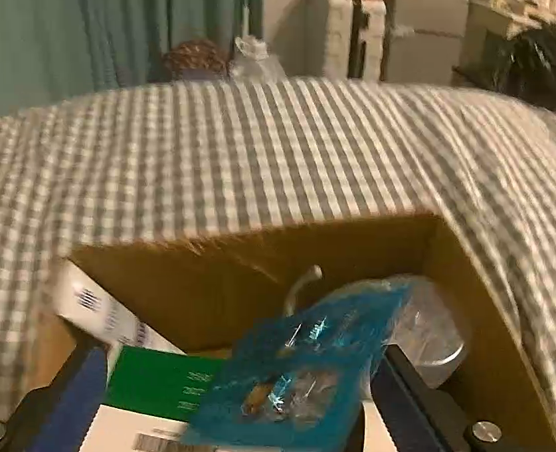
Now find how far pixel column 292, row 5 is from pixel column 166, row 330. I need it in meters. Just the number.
2.030

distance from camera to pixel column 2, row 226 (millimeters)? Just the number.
321

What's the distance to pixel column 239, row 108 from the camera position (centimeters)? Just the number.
46.1

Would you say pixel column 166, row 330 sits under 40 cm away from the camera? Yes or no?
yes

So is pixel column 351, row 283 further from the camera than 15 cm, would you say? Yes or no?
yes

